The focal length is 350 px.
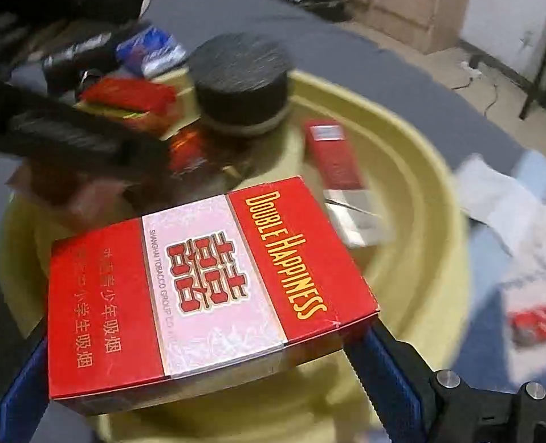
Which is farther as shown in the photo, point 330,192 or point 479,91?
point 479,91

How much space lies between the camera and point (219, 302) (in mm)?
93

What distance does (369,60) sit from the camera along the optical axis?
37.5 centimetres

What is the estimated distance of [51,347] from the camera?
0.261ft

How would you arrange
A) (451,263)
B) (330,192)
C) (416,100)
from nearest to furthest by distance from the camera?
(451,263) → (330,192) → (416,100)

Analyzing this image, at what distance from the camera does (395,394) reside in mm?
84

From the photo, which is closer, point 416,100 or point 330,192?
point 330,192

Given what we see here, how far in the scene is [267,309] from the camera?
0.303 ft

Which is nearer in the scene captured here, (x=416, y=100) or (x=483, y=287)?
(x=483, y=287)

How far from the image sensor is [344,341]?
0.327 feet

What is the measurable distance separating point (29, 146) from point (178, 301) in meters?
0.07

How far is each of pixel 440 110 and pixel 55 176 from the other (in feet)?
1.15

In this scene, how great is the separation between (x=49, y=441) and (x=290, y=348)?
16.3 centimetres

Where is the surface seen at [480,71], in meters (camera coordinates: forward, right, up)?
(1.370, 1.038, 0.693)

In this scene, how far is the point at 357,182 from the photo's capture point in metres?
0.21

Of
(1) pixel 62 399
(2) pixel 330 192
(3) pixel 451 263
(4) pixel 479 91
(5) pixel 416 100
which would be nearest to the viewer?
(1) pixel 62 399

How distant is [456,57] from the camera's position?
145.4 cm

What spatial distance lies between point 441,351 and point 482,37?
195.5 cm

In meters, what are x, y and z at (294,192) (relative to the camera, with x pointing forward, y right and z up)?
(0.119, 0.008, 0.010)

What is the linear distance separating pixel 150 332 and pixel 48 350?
0.03 meters

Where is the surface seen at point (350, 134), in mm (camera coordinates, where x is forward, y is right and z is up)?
(268, 63, 68)

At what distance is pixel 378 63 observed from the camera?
37.2cm
